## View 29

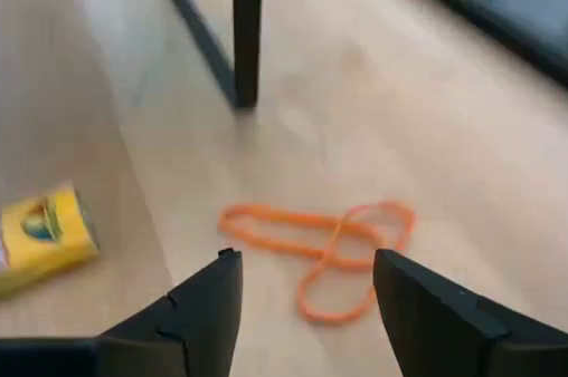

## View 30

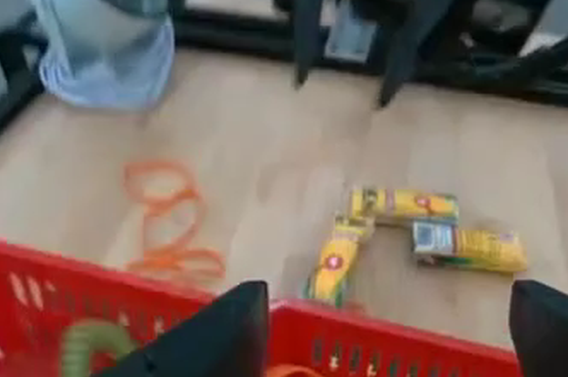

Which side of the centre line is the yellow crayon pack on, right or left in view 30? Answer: right
